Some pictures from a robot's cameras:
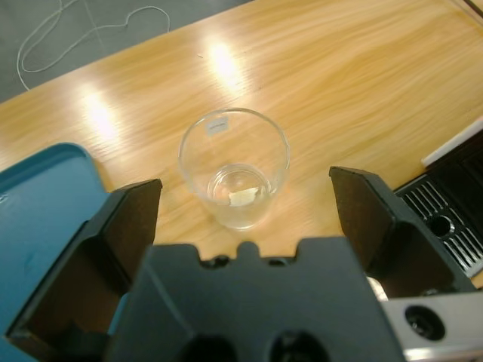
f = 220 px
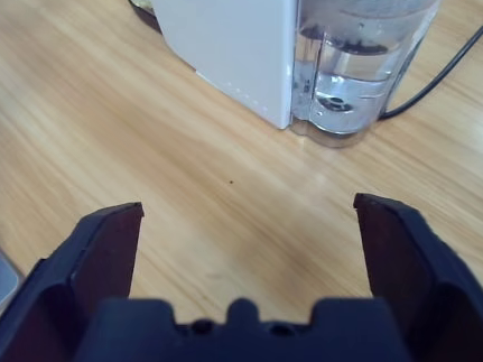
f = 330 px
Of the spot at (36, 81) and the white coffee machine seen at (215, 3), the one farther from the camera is the spot at (36, 81).
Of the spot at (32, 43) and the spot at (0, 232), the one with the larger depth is the spot at (32, 43).
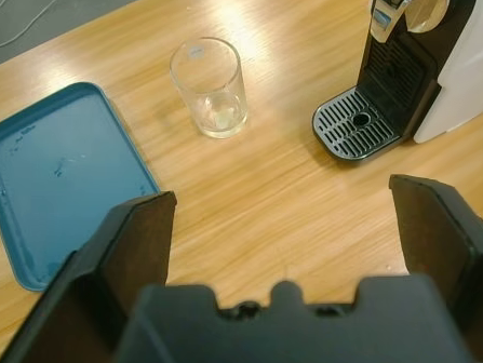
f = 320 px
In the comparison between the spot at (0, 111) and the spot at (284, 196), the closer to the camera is the spot at (284, 196).
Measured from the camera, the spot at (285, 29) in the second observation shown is 23.8 cm away.
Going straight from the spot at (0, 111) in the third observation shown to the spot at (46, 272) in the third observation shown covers 24.4 cm.
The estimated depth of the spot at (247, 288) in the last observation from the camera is 31.9 cm.
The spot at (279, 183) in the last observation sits 36.4 cm from the camera.
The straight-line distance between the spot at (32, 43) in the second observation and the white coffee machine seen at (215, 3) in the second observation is 29.1 cm.
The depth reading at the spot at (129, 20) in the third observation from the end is 142.4 cm.
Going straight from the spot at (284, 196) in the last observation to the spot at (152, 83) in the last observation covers 23.7 cm.
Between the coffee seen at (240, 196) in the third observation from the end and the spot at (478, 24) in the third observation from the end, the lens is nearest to the coffee seen at (240, 196) in the third observation from the end.
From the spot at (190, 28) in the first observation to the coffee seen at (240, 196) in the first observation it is 24.7 cm.
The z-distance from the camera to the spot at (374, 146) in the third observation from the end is 23.4 cm.
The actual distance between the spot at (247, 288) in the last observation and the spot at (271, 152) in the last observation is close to 16.1 cm.
